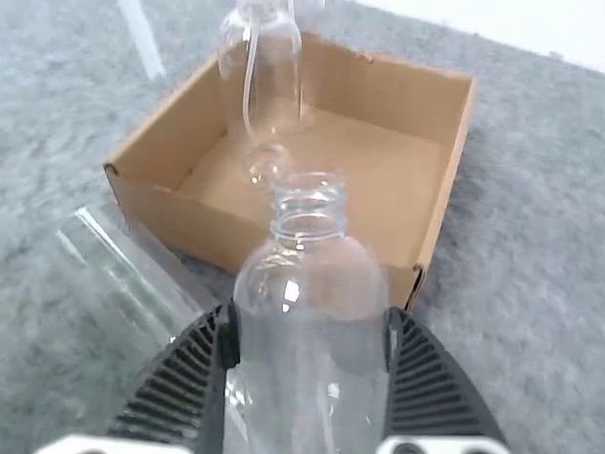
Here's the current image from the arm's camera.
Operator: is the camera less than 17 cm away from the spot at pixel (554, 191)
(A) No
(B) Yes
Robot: A
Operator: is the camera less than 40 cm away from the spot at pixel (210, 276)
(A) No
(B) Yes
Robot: B
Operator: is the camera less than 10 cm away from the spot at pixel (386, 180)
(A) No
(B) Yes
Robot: A
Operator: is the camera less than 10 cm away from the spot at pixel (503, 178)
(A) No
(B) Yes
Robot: A
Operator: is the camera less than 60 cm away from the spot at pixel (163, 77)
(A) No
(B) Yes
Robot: B
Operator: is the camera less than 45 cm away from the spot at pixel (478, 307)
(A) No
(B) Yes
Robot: B
